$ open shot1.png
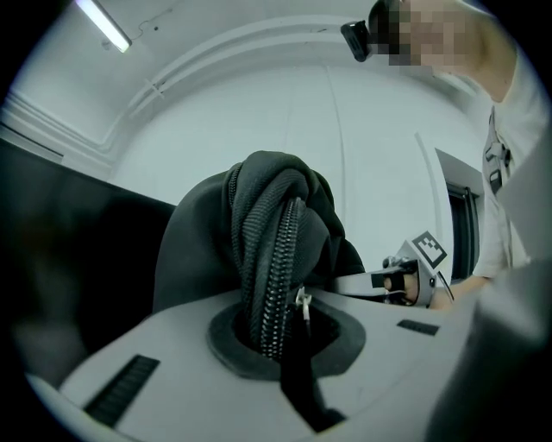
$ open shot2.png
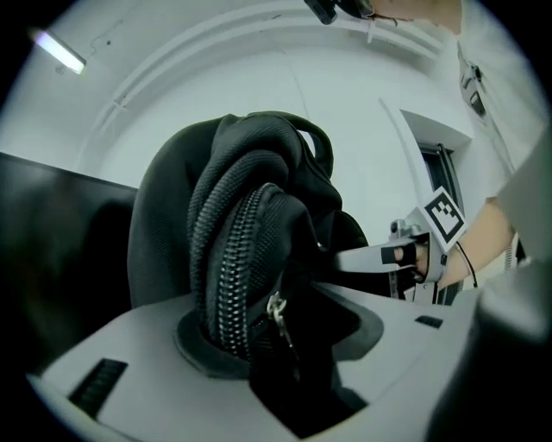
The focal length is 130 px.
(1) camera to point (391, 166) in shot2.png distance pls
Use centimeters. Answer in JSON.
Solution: {"result_cm": 48.5}
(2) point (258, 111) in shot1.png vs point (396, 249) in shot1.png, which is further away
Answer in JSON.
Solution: {"result": "point (258, 111) in shot1.png"}
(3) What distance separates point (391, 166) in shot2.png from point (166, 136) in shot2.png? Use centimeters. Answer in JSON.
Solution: {"result_cm": 145.4}
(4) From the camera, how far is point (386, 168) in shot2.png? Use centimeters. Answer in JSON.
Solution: {"result_cm": 48.8}
